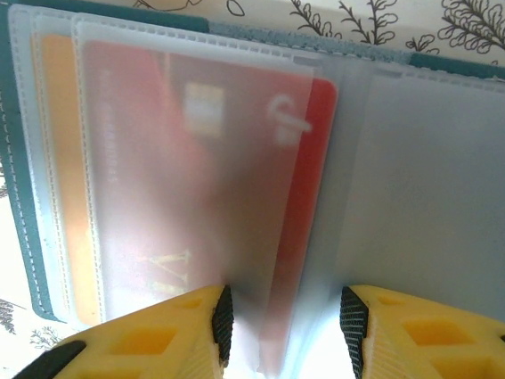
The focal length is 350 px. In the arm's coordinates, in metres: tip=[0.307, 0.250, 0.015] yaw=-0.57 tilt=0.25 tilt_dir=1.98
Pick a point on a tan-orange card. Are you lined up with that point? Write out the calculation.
Tan-orange card: at (62, 176)
Where the gripper would land: (292, 299)
Offset right in the picture ≈ -0.058 m
Offset up in the picture ≈ 0.034 m
Picture right, in the arm's axes = (cos(yaw), sin(yaw)) = (cos(-0.57), sin(-0.57)) = (0.842, -0.540)
Picture up, in the arm's axes = (-sin(yaw), cos(yaw)) = (0.540, 0.842)
Move = offset right · picture right + offset up · picture up = -0.058 · (0.842, -0.540) + 0.034 · (0.540, 0.842) = (-0.030, 0.060) m
Target = tip + move = (0.307, 0.250) + (-0.030, 0.060) = (0.277, 0.310) m
Length of the move = √((-0.030)² + 0.060²) = 0.067 m
Lined up (within 0.02 m)? 0.067 ≥ 0.02, so no
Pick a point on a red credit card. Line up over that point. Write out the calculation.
Red credit card: at (307, 176)
Where the gripper would land: (292, 299)
Offset right in the picture ≈ 0.006 m
Offset up in the picture ≈ 0.037 m
Picture right, in the arm's axes = (cos(yaw), sin(yaw)) = (cos(-0.57), sin(-0.57)) = (0.842, -0.540)
Picture up, in the arm's axes = (-sin(yaw), cos(yaw)) = (0.540, 0.842)
Move = offset right · picture right + offset up · picture up = 0.006 · (0.842, -0.540) + 0.037 · (0.540, 0.842) = (0.025, 0.028) m
Target = tip + move = (0.307, 0.250) + (0.025, 0.028) = (0.332, 0.278) m
Length of the move = √(0.025² + 0.028²) = 0.038 m
Lined up before moving (within 0.02 m)? 0.038 ≥ 0.02, so no
